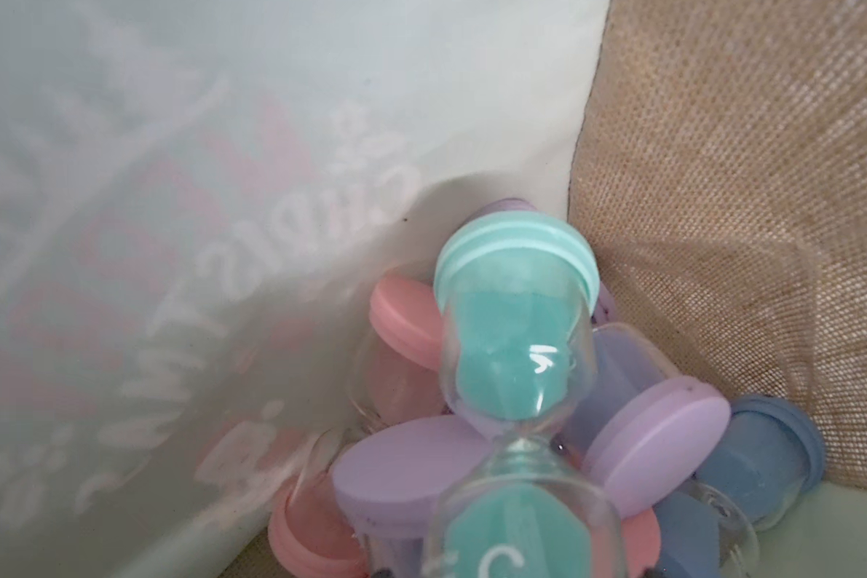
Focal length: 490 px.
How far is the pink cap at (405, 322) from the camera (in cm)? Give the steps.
True size ~ 2.1 cm
Edges: (403, 355), (409, 278)
Size in the image = sqrt((409 - 403)**2 + (355 - 278)**2) = 77 px
Distance = focal length * true size / size in the image = 490 * 2.1 / 77 = 13.4 cm
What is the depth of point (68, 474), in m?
0.107
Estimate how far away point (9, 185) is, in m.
0.066
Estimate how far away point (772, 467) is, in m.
0.191
